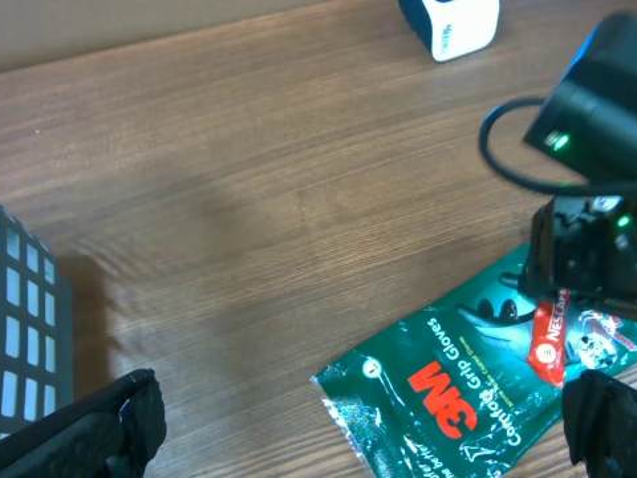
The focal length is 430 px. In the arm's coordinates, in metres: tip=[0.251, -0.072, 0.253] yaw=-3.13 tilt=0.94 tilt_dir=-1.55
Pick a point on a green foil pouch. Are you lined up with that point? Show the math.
Green foil pouch: at (441, 392)
Spot straight below the gripper: (370, 442)
Error right in the image ≈ 0.055 m
Error up in the image ≈ 0.035 m
Image right, in the arm's axes = (cos(yaw), sin(yaw)) = (cos(-3.13), sin(-3.13)) = (-1.000, -0.012)
Image up, in the arm's axes = (-sin(yaw), cos(yaw)) = (0.012, -1.000)
Move = error right × image right + error up × image up = 0.055 × (-1.000, -0.012) + 0.035 × (0.012, -1.000) = (-0.055, -0.036) m
New position = tip + move = (0.251, -0.072) + (-0.055, -0.036) = (0.196, -0.108) m
Distance to move = √((-0.055)² + (-0.036)²) = 0.066 m
Lined up (within 0.02 m)? 0.066 ≥ 0.02, so no
